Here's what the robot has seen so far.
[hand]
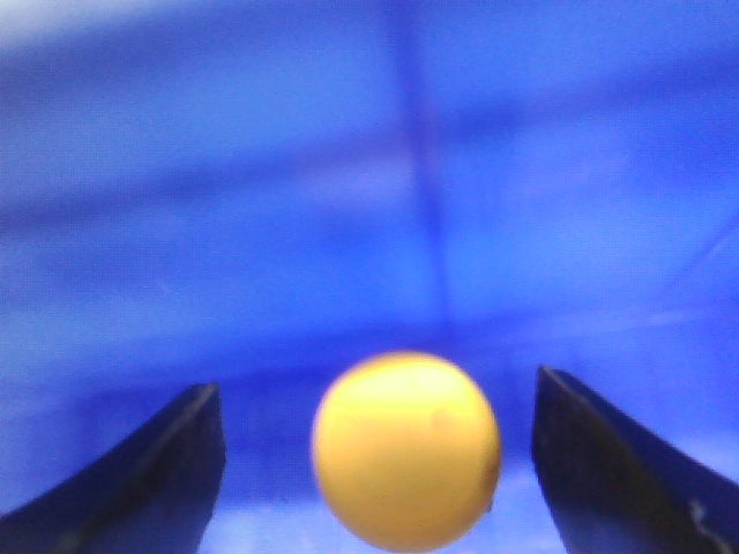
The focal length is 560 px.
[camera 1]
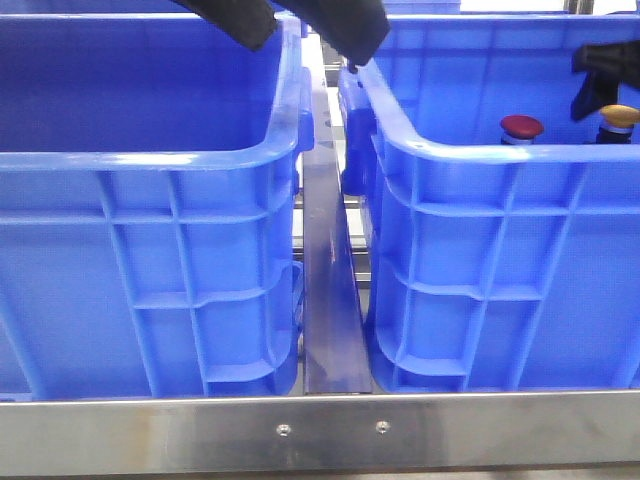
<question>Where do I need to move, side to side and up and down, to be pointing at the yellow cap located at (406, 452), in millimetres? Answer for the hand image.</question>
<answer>5mm to the right, 1mm down</answer>
